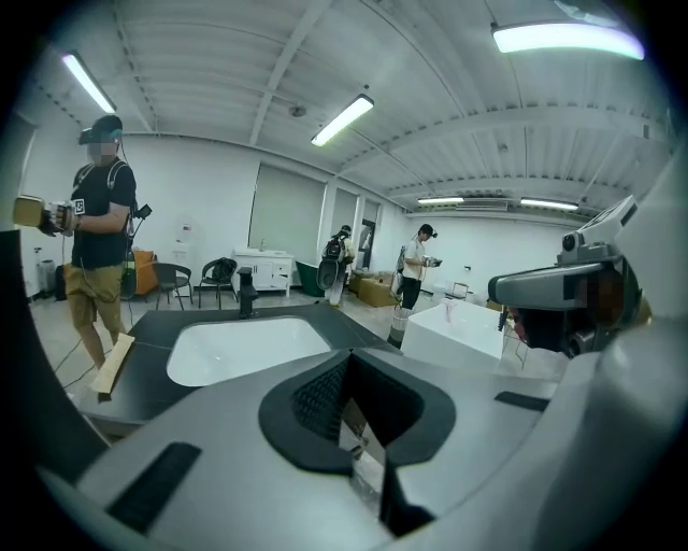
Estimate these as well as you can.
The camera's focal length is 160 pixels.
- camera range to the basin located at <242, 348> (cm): 46.1
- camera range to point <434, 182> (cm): 324.3
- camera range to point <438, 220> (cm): 466.7
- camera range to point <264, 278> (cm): 261.1
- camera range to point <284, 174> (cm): 294.9
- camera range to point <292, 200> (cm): 320.2
